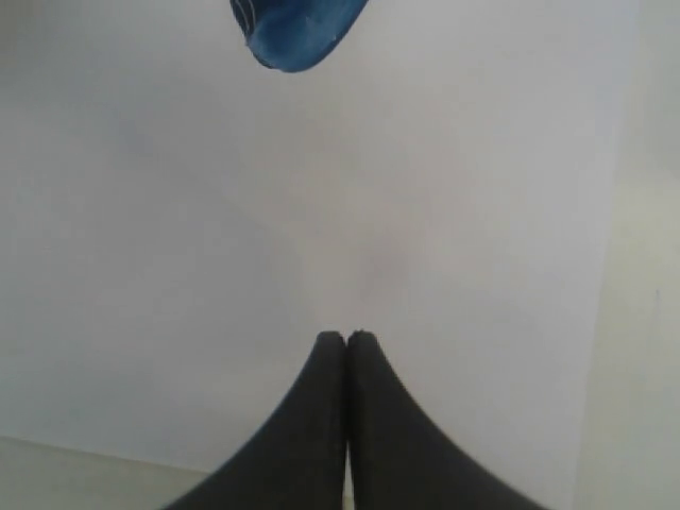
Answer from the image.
What's the depth of the paper seen at (457, 213) in this frame in cm?
=> 16.4 cm
